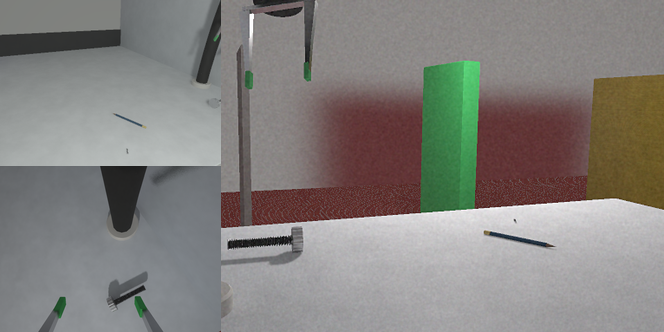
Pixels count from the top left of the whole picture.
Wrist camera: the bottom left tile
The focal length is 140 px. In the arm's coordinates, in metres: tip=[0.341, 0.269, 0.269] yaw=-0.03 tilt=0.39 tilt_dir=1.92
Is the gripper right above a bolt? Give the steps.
Bolt: pixel (118, 300)
Where the gripper would land: (113, 284)
Gap right in the image ≈ 0.013 m
Gap up in the image ≈ -0.040 m
Image right, in the arm's axes = (cos(yaw), sin(yaw)) = (cos(-0.03), sin(-0.03)) = (1.000, -0.030)
Image up, in the arm's axes = (-sin(yaw), cos(yaw)) = (0.030, 1.000)
Move = gap right * image right + gap up * image up = 0.013 * (1.000, -0.030) + (-0.040) * (0.030, 1.000) = (0.012, -0.040) m
New position = tip + move = (0.341, 0.269) + (0.012, -0.040) = (0.353, 0.229) m
Distance to move = sqrt(0.012^2 + (-0.040)^2) = 0.042 m
Lined up (within 0.02 m)? 0.042 >= 0.02, so no
